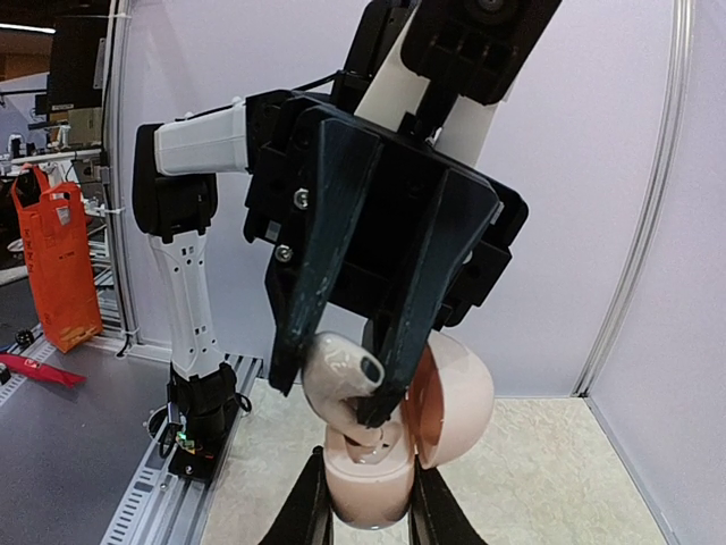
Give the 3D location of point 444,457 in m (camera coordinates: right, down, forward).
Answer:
(0.016, 0.038, 0.072)

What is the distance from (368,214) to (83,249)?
76.5 centimetres

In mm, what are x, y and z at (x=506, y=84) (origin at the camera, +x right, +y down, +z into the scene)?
(42, -56, 101)

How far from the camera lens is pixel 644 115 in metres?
0.555

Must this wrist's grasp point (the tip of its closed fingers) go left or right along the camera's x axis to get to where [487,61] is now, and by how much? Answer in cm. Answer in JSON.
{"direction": "right", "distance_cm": 3.4}

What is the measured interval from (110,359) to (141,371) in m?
0.088

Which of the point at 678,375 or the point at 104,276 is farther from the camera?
the point at 104,276

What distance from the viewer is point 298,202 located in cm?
12.5

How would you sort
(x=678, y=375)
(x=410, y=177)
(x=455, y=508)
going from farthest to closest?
(x=678, y=375) > (x=410, y=177) > (x=455, y=508)

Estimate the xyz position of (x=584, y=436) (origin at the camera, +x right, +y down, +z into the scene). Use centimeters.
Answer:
(43.3, 32.4, 62.9)

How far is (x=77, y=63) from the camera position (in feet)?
1.828

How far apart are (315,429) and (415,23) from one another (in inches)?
24.33

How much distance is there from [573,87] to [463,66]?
609 millimetres

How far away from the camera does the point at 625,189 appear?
614 mm

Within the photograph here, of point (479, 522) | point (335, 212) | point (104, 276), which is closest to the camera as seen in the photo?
point (335, 212)

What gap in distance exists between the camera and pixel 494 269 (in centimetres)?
14.3

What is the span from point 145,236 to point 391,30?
644 mm

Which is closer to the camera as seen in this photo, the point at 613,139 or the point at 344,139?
the point at 344,139

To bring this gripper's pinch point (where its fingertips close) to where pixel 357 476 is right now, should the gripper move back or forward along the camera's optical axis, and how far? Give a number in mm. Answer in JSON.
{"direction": "back", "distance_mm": 23}

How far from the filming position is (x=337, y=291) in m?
0.148

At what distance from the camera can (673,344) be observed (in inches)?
21.01

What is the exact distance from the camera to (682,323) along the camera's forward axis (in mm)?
520

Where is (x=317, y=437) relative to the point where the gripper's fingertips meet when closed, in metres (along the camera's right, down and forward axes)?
(-0.079, 0.219, 0.499)

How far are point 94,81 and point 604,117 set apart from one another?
100.2cm

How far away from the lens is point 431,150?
0.132 meters

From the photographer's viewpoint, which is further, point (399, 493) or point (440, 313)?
point (440, 313)

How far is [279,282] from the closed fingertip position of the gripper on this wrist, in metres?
0.062
